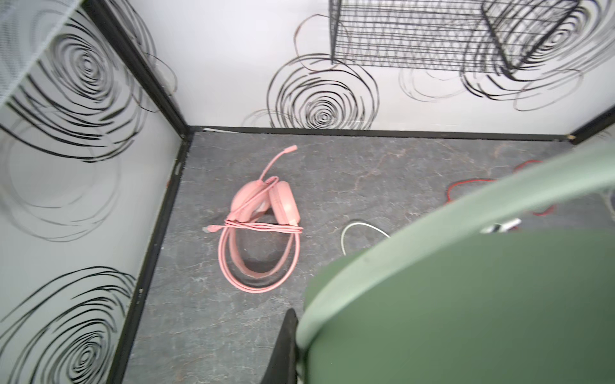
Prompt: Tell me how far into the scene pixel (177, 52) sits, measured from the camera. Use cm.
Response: 49.9 cm

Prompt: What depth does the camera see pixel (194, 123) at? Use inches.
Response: 26.6 in

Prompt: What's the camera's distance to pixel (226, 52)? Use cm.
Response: 49.3 cm

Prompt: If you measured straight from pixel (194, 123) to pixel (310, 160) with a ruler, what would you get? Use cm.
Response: 38.9 cm

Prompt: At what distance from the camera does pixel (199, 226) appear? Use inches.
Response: 20.5 in

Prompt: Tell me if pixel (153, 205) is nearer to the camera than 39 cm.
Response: nope

